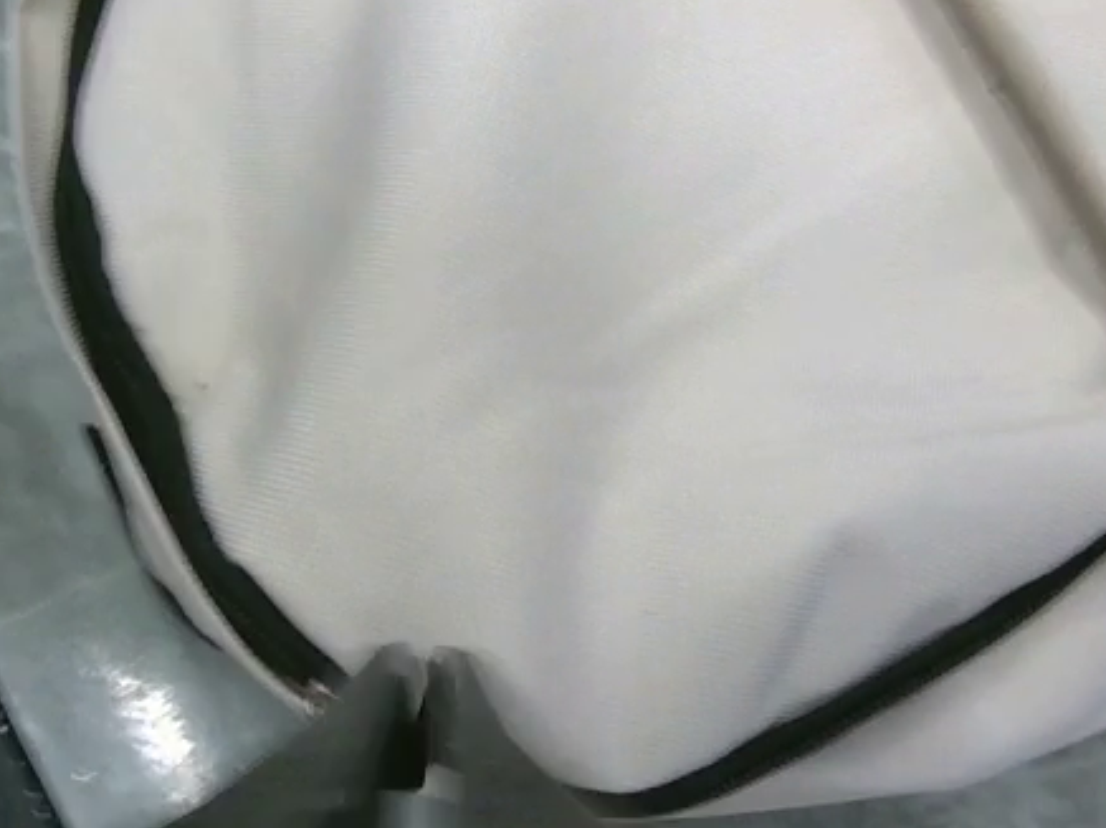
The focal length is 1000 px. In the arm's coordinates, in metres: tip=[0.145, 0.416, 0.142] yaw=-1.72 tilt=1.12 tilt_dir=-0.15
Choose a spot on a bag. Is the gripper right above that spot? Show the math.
Bag: pixel (720, 340)
Going straight down, the gripper lands at: (419, 673)
Gap right in the image ~ 0.052 m
Gap up in the image ~ 0.059 m
Image right, in the arm's axes = (cos(yaw), sin(yaw)) = (cos(-1.72), sin(-1.72)) = (-0.149, -0.989)
Image up, in the arm's axes = (-sin(yaw), cos(yaw)) = (0.989, -0.149)
Move = gap right * image right + gap up * image up = 0.052 * (-0.149, -0.989) + 0.059 * (0.989, -0.149) = (0.051, -0.060) m
New position = tip + move = (0.145, 0.416) + (0.051, -0.060) = (0.196, 0.356) m
Length of the move = sqrt(0.051**2 + (-0.060)**2) = 0.079 m
Lined up (within 0.02 m)? 0.079 >= 0.02, so no
